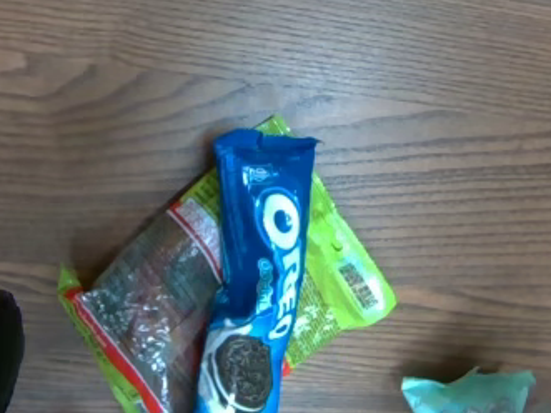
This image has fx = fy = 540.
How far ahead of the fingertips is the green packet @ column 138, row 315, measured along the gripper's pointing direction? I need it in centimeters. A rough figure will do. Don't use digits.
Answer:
Fifteen centimetres.
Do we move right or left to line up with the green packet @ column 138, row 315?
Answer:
Left.
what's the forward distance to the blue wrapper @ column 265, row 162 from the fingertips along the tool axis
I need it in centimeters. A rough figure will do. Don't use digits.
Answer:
Eighteen centimetres.
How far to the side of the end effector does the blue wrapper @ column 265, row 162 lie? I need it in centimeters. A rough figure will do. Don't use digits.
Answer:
Left two centimetres.
